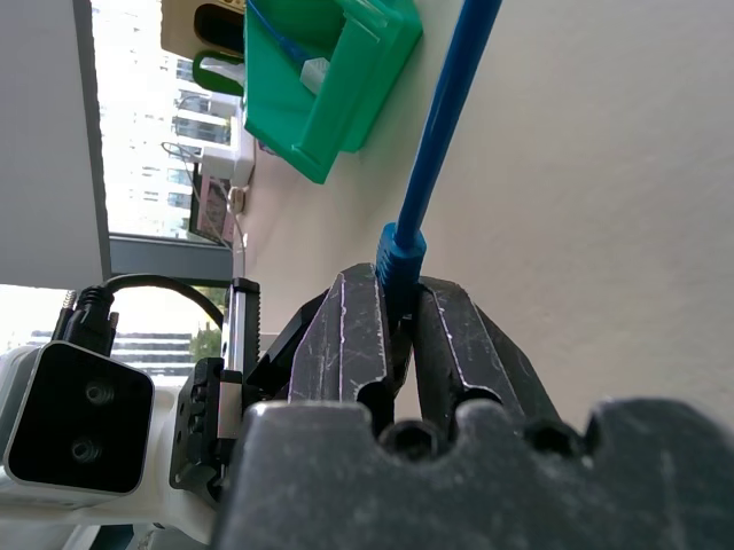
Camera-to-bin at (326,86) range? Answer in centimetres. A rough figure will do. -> Approximately 25 centimeters.
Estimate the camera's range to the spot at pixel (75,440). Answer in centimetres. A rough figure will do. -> Approximately 13 centimeters.
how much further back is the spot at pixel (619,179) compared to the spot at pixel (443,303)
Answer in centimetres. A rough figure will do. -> Approximately 5 centimeters.
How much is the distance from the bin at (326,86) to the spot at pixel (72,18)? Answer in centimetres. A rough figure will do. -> Approximately 75 centimeters.
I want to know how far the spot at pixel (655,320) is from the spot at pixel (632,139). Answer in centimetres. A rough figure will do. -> Approximately 5 centimeters.
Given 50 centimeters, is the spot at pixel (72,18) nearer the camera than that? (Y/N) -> N.
